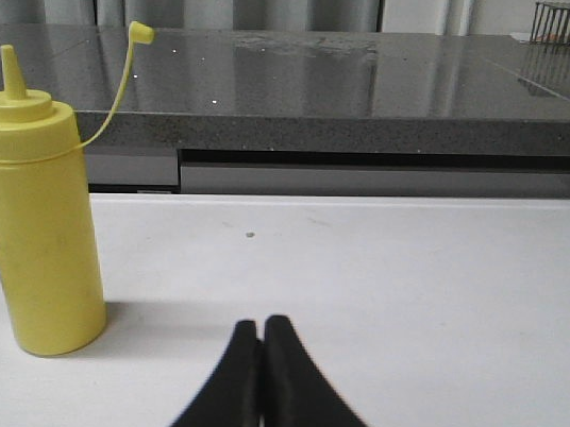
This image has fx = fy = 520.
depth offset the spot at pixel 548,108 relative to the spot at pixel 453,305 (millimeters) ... 177
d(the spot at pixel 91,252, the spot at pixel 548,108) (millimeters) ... 512
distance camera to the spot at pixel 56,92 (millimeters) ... 594
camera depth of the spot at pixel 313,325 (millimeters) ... 394
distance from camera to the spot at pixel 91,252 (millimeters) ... 343
